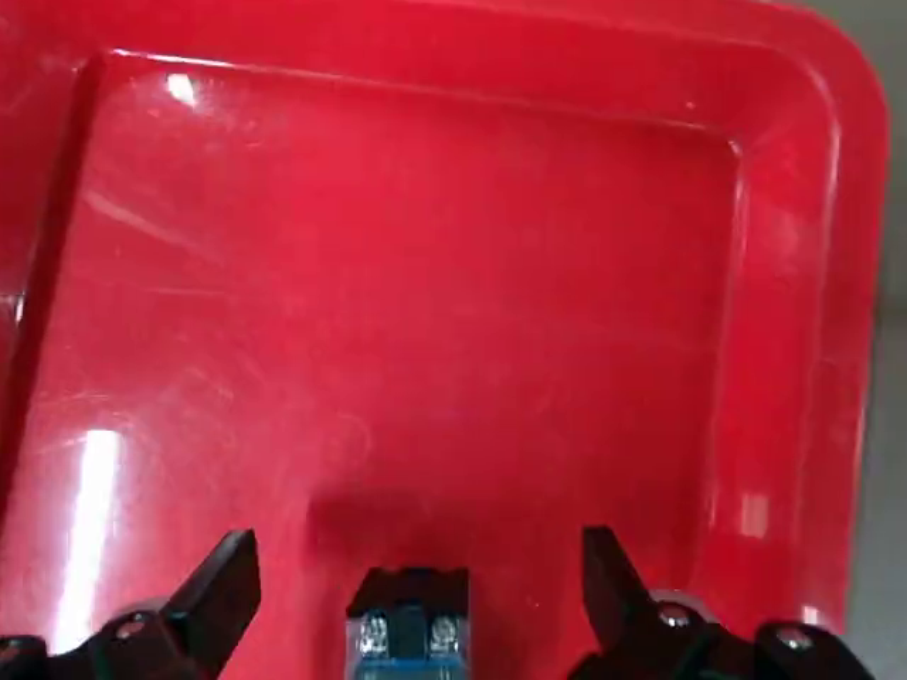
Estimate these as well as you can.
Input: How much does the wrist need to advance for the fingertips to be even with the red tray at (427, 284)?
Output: 22mm
